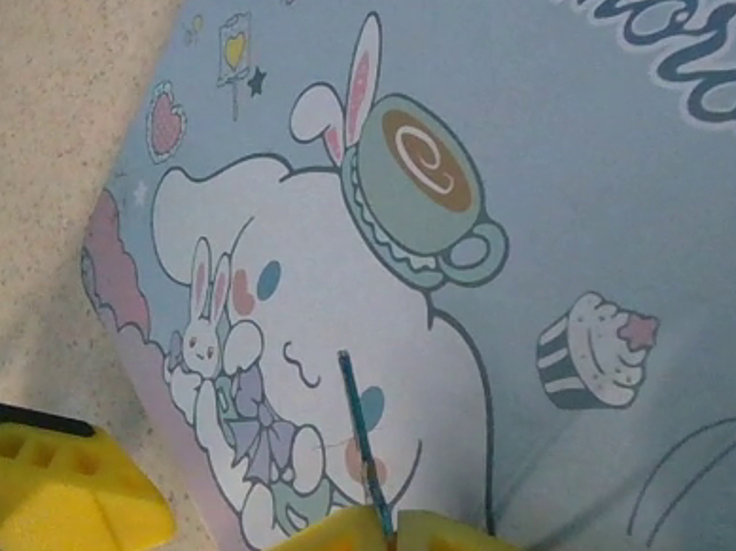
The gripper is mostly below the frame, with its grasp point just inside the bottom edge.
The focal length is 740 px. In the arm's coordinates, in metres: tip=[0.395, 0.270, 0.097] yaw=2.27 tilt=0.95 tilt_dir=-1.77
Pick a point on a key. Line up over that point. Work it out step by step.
Key: pixel (364, 440)
Going straight down, the gripper lands at: (443, 542)
Offset right in the picture: about -0.014 m
Offset up in the picture: about 0.014 m
Picture right, in the arm's axes = (cos(yaw), sin(yaw)) = (cos(2.27), sin(2.27)) = (-0.644, 0.765)
Picture up, in the arm's axes = (-sin(yaw), cos(yaw)) = (-0.765, -0.644)
Move = offset right * picture right + offset up * picture up = -0.014 * (-0.644, 0.765) + 0.014 * (-0.765, -0.644) = (-0.002, -0.020) m
New position = tip + move = (0.395, 0.270) + (-0.002, -0.020) = (0.393, 0.250) m
Distance to move = sqrt((-0.002)^2 + (-0.020)^2) = 0.02010 m
Lined up before the move (within 0.02 m)? 0.02010 >= 0.02, so no
